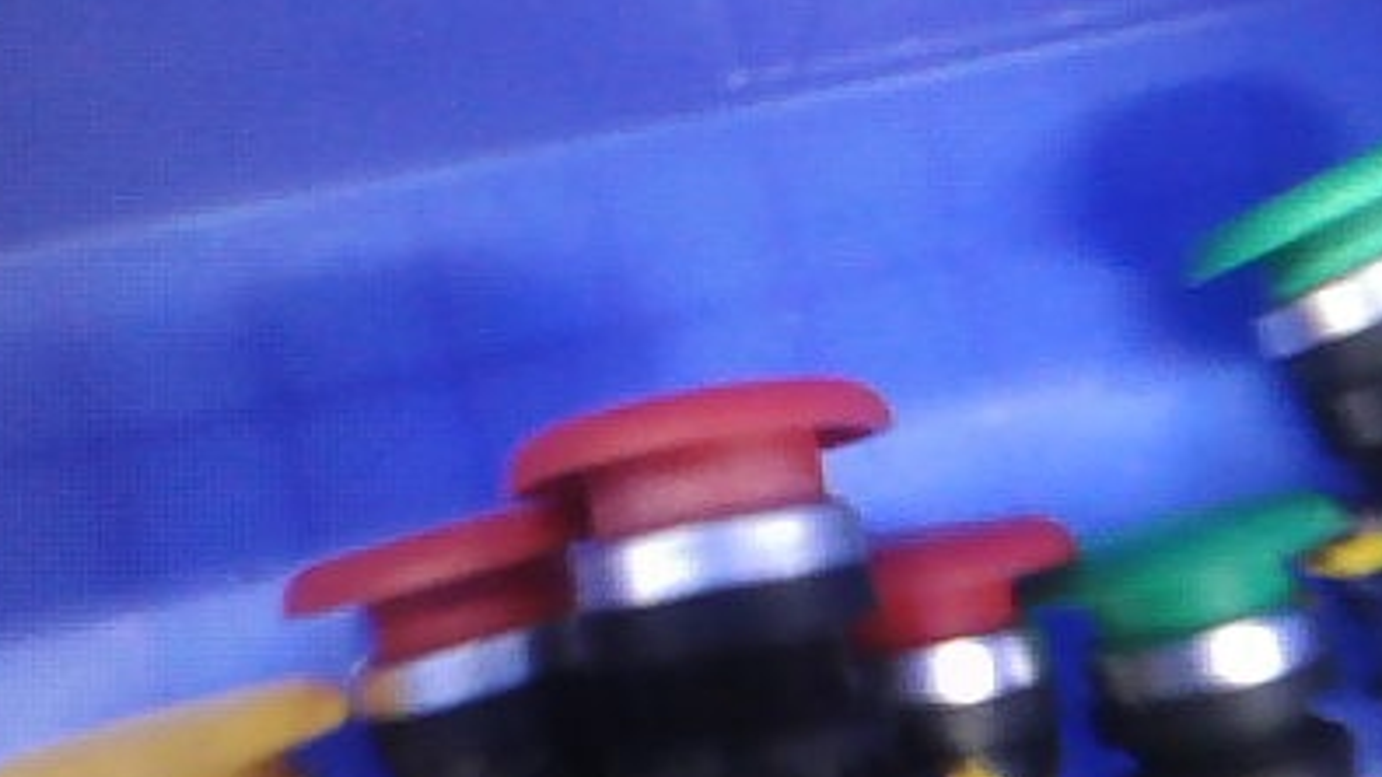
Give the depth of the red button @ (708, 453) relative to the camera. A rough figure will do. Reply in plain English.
That's 159 mm.
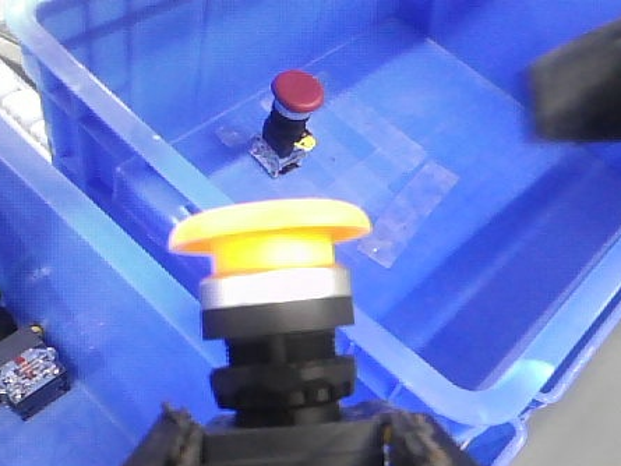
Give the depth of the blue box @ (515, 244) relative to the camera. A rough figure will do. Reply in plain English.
That's 556 mm.
